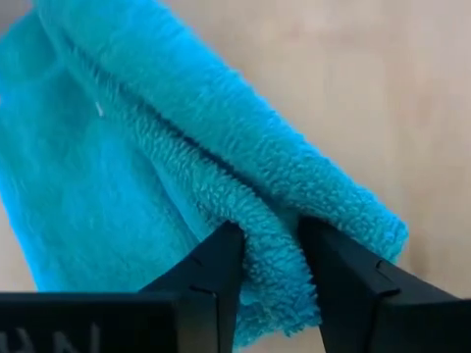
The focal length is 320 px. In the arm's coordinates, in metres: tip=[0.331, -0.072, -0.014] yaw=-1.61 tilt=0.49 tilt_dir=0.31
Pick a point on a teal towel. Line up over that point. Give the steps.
Teal towel: pixel (268, 235)
Going straight down, the gripper lands at: (276, 235)
Error right in the picture ≈ -0.001 m
Error up in the picture ≈ 0.001 m
Picture right, in the arm's axes = (cos(yaw), sin(yaw)) = (cos(-1.61), sin(-1.61)) = (-0.039, -0.999)
Picture up, in the arm's axes = (-sin(yaw), cos(yaw)) = (0.999, -0.039)
Move = error right × picture right + error up × picture up = -0.001 × (-0.039, -0.999) + 0.001 × (0.999, -0.039) = (0.001, 0.001) m
New position = tip + move = (0.331, -0.072) + (0.001, 0.001) = (0.332, -0.071) m
Length of the move = √(0.001² + 0.001²) = 0.001 m
Lined up already (within 0.02 m)? 0.001 < 0.02, so yes
